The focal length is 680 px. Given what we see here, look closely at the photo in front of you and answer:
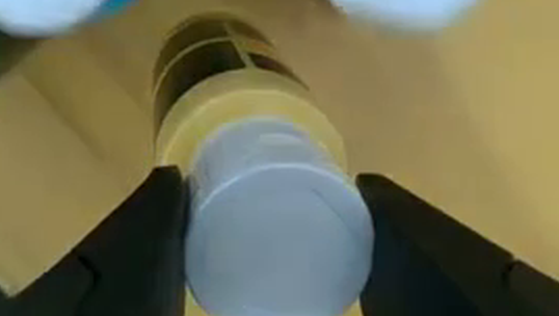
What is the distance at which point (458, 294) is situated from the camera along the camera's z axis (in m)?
0.07

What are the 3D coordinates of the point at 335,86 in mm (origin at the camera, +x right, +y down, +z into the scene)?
(17, -22, 209)

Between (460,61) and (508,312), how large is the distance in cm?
15.1

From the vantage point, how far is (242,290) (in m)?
0.09

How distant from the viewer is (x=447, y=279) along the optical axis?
74mm

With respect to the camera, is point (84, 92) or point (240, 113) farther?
point (84, 92)

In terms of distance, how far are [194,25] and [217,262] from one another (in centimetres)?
10.8

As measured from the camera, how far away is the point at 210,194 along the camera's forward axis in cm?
9.0

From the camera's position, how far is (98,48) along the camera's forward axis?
20.1 centimetres

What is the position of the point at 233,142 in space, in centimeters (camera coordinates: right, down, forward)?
(-0.7, -0.2, 10.2)

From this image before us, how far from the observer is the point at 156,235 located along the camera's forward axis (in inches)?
3.16

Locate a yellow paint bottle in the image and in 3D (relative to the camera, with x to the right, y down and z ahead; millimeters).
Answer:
[231, 113], at (-8, -8, 114)

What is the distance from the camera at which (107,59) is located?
202 mm

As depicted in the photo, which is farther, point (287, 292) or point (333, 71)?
point (333, 71)

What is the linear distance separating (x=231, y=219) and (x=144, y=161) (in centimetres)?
13.2

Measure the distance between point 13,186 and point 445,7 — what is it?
0.544ft

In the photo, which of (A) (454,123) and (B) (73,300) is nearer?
(B) (73,300)

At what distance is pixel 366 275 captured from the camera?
9.6 centimetres
